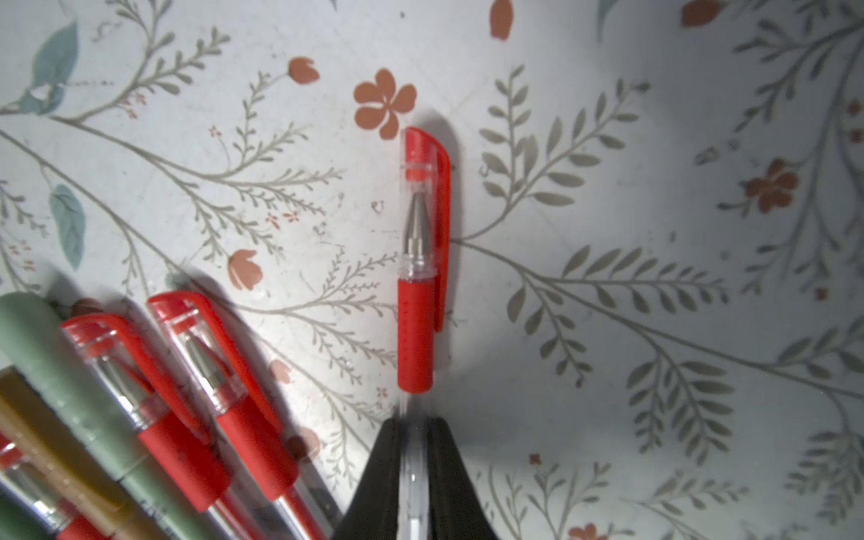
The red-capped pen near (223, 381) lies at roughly 9 centimeters from the camera.
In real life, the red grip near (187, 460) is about 3 centimeters long.
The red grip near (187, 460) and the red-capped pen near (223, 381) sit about 3 centimeters from each other.
